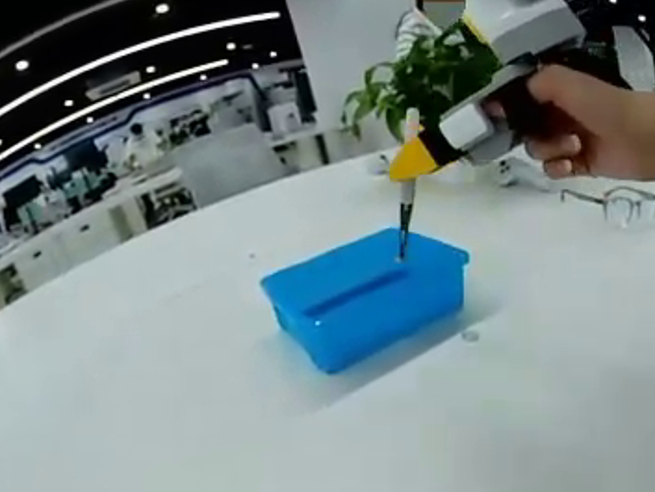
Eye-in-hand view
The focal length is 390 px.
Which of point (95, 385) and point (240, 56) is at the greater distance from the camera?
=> point (240, 56)
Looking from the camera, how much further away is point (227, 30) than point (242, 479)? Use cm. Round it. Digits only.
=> 422
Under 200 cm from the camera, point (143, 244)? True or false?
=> true
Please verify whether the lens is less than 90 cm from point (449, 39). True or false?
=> true
